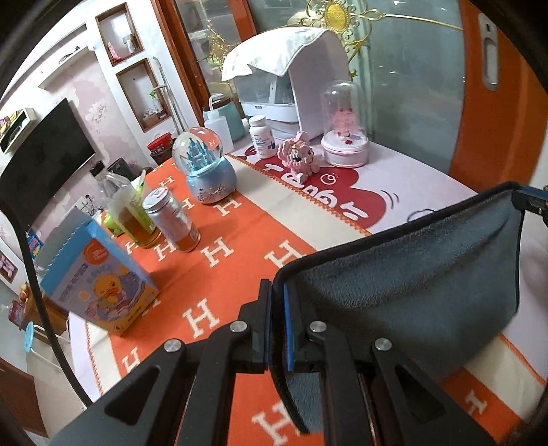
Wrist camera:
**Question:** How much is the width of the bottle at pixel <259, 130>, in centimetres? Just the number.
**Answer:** 5

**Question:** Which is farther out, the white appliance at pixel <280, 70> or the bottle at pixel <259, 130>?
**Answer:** bottle

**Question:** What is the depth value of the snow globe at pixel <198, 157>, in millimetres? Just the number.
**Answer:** 366

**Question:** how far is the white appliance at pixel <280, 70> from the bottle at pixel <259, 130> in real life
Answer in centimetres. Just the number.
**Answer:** 15

